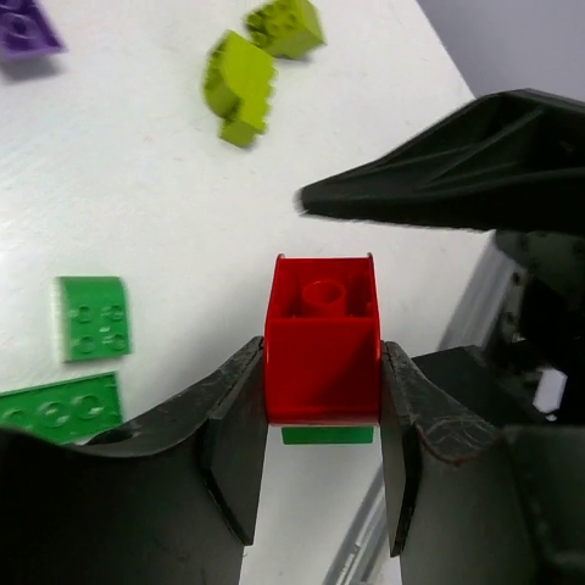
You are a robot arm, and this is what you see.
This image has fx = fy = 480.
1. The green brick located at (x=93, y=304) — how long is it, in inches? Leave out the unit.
1.8
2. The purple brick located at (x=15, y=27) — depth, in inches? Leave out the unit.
10.0
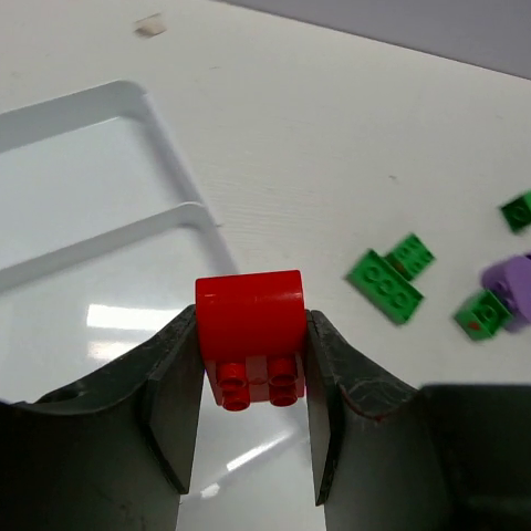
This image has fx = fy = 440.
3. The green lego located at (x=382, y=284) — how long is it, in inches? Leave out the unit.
2.5
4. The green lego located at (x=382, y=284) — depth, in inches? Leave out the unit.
14.4
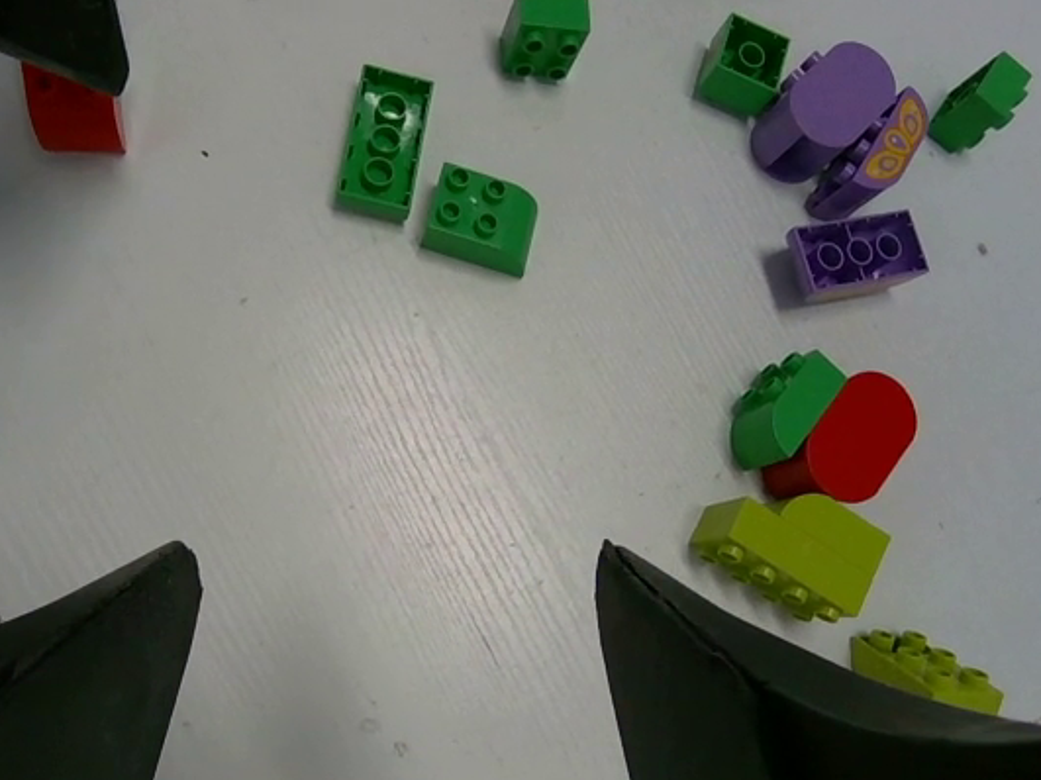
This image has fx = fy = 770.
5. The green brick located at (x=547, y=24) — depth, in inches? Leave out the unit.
12.9
